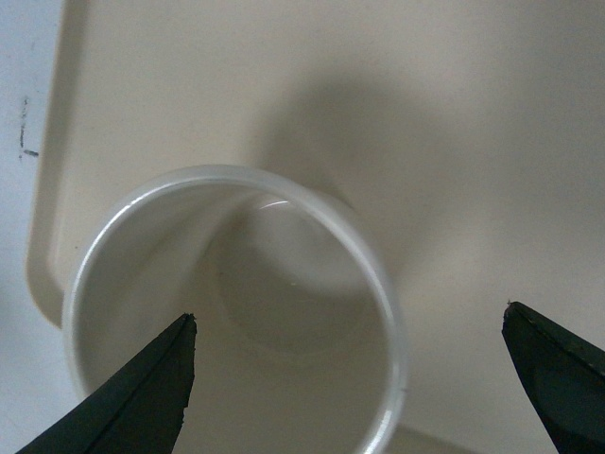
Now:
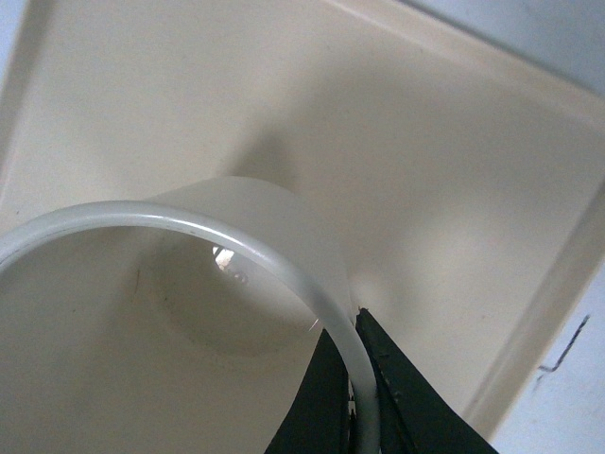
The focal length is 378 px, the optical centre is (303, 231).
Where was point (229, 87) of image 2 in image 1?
[261, 81]
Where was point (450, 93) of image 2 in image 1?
[512, 31]
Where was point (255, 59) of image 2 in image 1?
[284, 45]
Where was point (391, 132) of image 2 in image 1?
[449, 91]
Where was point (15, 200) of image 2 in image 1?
[69, 238]
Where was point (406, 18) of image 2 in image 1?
out of view
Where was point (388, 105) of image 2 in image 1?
[439, 61]
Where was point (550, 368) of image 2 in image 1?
out of view
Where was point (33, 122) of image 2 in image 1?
[75, 157]
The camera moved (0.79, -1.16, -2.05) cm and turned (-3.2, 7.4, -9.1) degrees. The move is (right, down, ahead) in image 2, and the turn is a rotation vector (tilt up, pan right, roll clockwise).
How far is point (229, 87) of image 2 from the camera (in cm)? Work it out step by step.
Same point in image 1: (261, 81)
Lens distortion: small
Without the rotation = (261, 81) rotated by (3.2, -7.4, 9.1) degrees = (236, 44)
Parallax in y = 44 - 87 = -43 px
Pixels from centre = 44 - 231 = -187 px
Depth = (focal length * move down - pixels from centre * move ahead) / parallax = (378 * (-1.16) - (-187) * (-2.05)) / (-43) = (-438.48 - 383.35) / (-43) = -821.83 / (-43) = 19.1 cm
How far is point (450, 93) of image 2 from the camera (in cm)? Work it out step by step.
Same point in image 1: (512, 31)
Lens distortion: small
Without the rotation = (512, 31) rotated by (3.2, -7.4, 9.1) degrees = (486, 48)
Parallax in y = 48 - 93 = -45 px
Pixels from centre = 48 - 231 = -183 px
Depth = (focal length * move down - pixels from centre * move ahead) / parallax = (378 * (-1.16) - (-183) * (-2.05)) / (-45) = (-438.48 - 375.15) / (-45) = -813.63 / (-45) = 18.1 cm
